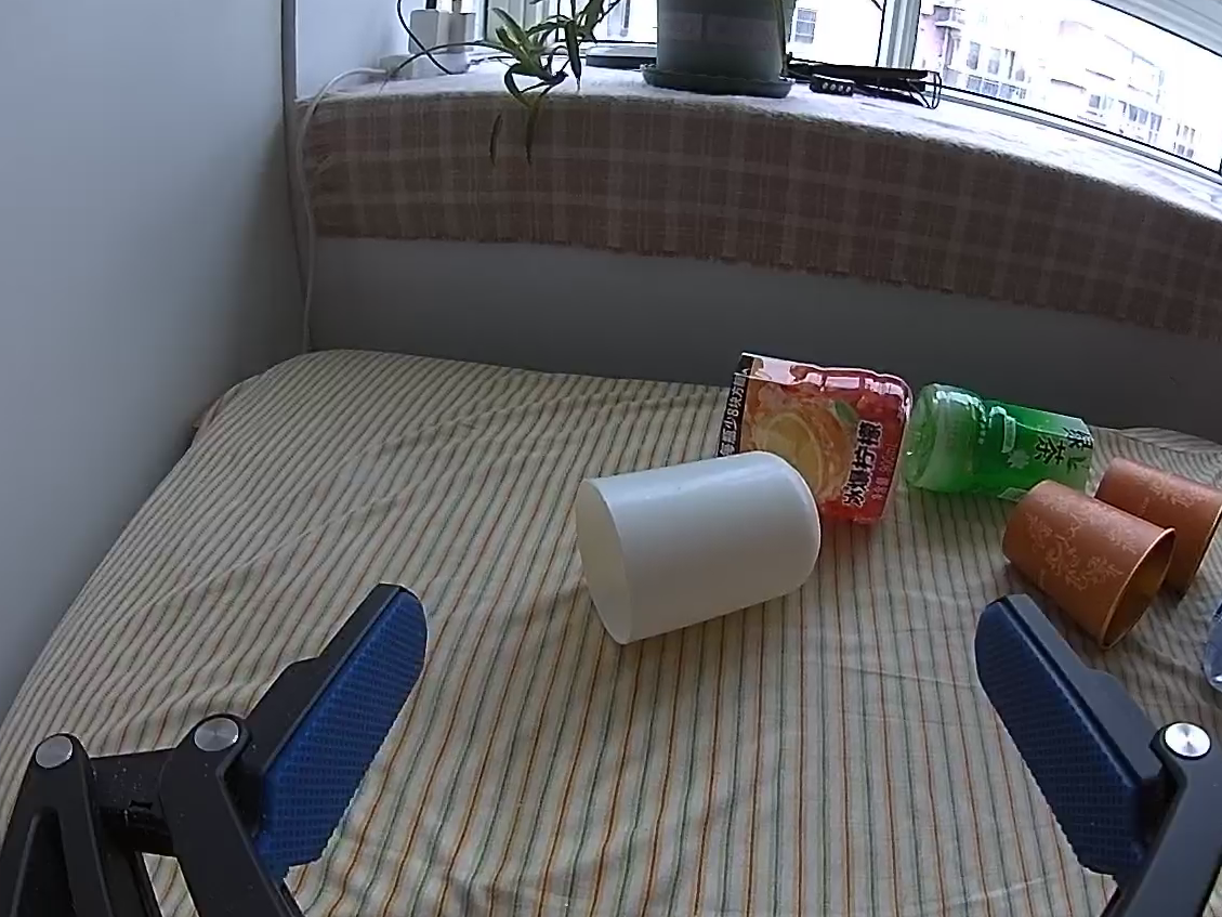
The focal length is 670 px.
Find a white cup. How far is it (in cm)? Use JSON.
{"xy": [698, 540], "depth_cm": 26.8}
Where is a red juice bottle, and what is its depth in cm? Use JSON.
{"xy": [823, 437], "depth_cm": 33.4}
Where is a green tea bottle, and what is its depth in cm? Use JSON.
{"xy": [1001, 443], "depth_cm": 37.0}
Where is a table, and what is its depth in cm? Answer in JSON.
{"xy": [693, 784], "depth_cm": 23.2}
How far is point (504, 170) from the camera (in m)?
0.515
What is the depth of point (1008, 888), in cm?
18.9
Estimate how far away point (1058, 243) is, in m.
0.518
